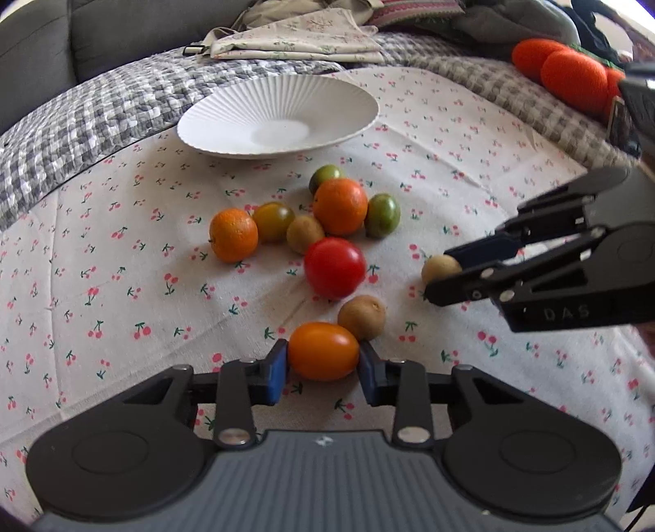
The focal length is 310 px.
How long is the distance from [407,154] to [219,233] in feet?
0.705

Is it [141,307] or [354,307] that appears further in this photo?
[141,307]

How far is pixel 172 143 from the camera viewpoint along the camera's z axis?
1.040 ft

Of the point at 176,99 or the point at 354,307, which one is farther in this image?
the point at 176,99

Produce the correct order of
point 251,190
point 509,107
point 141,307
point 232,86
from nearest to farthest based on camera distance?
point 141,307
point 251,190
point 232,86
point 509,107

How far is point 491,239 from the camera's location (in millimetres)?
170

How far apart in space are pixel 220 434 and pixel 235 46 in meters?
0.528

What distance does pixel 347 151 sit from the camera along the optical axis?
29.4cm

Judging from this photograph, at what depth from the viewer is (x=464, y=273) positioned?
0.154m

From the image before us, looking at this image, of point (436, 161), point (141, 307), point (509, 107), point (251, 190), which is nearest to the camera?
point (141, 307)

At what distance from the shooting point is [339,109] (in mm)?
314

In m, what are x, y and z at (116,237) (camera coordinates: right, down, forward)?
(-0.188, -0.034, 0.229)

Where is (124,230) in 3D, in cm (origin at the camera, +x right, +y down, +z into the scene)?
(-18.1, -4.0, 23.3)

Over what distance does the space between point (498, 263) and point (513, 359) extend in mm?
73

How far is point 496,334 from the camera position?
174mm

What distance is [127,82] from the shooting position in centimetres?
35.0

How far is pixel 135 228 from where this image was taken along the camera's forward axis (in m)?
0.234

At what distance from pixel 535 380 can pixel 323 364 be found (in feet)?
0.463

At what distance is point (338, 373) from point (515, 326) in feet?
0.273

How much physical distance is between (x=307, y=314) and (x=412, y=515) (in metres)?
0.150

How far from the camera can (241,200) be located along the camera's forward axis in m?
0.248

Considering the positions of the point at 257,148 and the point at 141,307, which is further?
the point at 257,148

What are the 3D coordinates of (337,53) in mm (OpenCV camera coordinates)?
(24, -389, 433)
